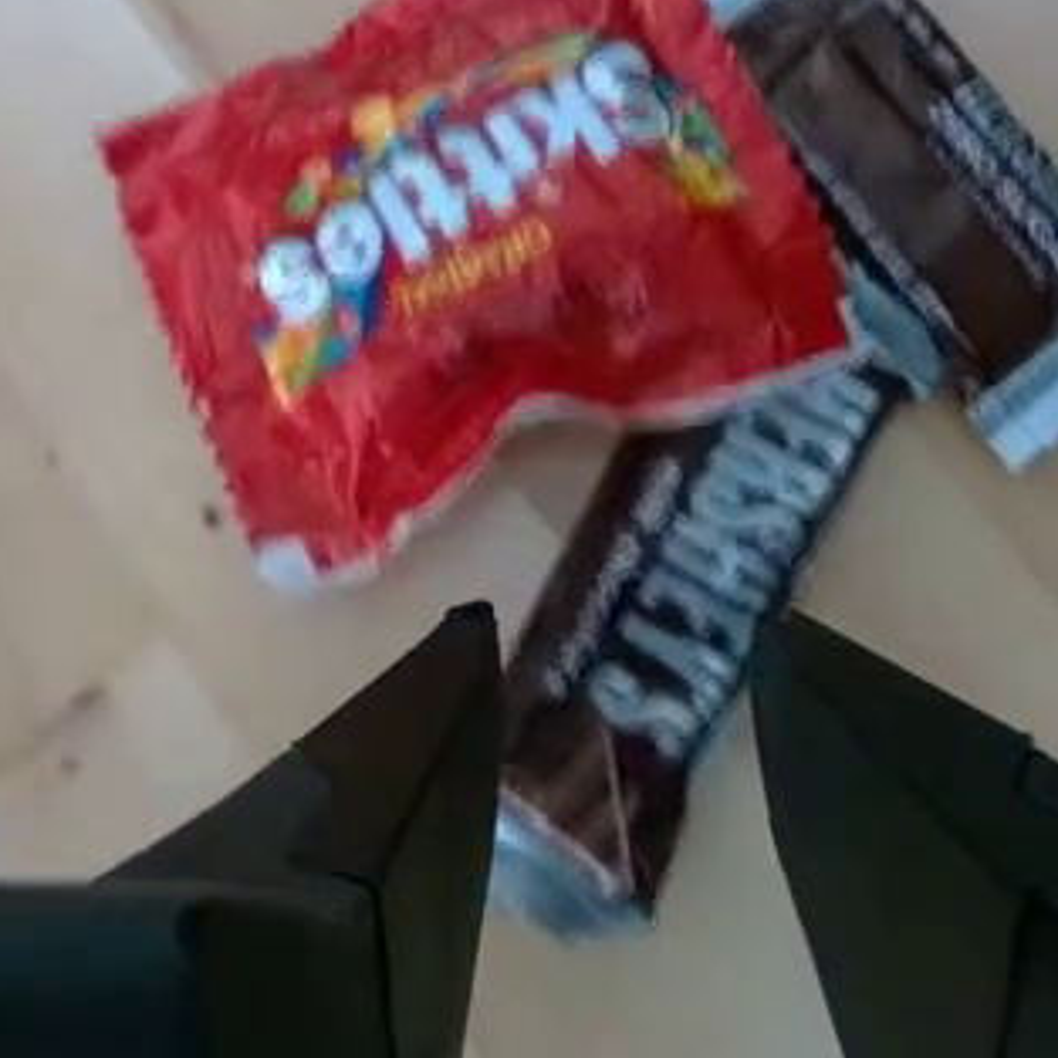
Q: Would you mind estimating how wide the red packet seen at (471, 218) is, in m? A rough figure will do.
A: Close to 0.08 meters.
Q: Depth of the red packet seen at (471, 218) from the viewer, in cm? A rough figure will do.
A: The depth is 13 centimeters.
